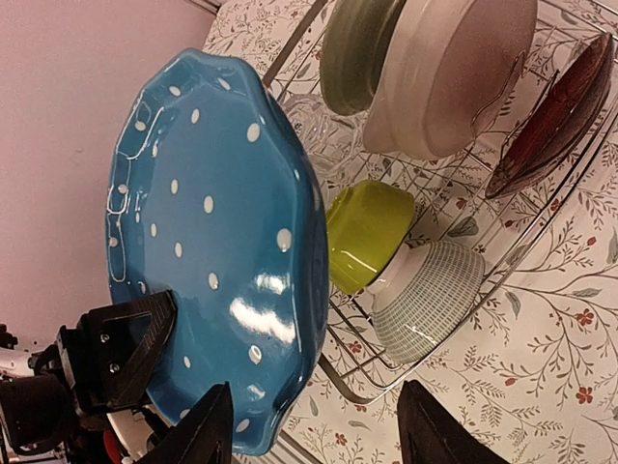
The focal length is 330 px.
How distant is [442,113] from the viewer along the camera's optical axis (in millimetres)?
192

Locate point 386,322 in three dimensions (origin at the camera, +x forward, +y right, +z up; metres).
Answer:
(0.231, 0.056, -0.068)

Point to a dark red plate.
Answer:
(555,106)

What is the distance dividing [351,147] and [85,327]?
1.105ft

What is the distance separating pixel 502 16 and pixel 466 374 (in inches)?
12.17

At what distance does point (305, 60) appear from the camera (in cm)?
45.4

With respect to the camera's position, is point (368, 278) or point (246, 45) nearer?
point (368, 278)

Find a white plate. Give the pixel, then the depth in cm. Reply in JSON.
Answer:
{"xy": [454, 77], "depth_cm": 17.1}

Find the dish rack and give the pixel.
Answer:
[386,387]

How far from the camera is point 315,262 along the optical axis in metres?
0.097

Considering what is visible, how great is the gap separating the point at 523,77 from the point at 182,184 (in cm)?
33.0

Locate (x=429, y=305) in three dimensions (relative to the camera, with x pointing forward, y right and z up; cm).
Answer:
(20.7, 8.0, -5.1)

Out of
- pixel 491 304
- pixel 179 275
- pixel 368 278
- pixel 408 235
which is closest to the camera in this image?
pixel 179 275

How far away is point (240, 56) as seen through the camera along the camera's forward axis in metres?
0.562

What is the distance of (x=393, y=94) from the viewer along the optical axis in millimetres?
175

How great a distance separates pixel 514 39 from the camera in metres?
0.179

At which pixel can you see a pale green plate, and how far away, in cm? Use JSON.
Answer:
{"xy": [352, 48], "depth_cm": 19.6}

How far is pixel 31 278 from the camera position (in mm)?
571

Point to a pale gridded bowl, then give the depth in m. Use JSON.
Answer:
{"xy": [425, 300], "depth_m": 0.210}

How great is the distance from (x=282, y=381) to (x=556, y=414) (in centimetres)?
29.2

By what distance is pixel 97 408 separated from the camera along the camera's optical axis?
16.1 cm

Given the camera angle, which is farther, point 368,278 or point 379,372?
point 379,372

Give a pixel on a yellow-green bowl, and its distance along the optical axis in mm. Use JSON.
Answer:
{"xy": [371, 232], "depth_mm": 257}
